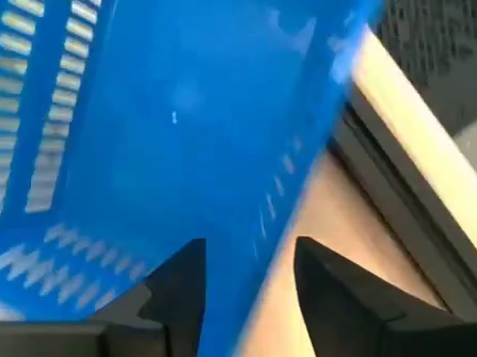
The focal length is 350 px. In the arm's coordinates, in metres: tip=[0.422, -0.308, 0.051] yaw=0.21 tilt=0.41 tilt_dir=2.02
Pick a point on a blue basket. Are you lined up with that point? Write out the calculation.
Blue basket: pixel (137, 113)
Where the gripper would land: (252, 240)
Offset right in the picture ≈ -0.049 m
Offset up in the picture ≈ 0.054 m
Picture right, in the arm's axes = (cos(yaw), sin(yaw)) = (cos(0.21), sin(0.21)) = (0.978, 0.208)
Picture up, in the arm's axes = (-sin(yaw), cos(yaw)) = (-0.208, 0.978)
Move = offset right × picture right + offset up × picture up = -0.049 × (0.978, 0.208) + 0.054 × (-0.208, 0.978) = (-0.059, 0.043) m
Goal = tip + move = (0.422, -0.308) + (-0.059, 0.043) = (0.363, -0.265) m
Distance to move = √((-0.059)² + 0.043²) = 0.073 m
Lined up (within 0.02 m)? 0.073 ≥ 0.02, so no
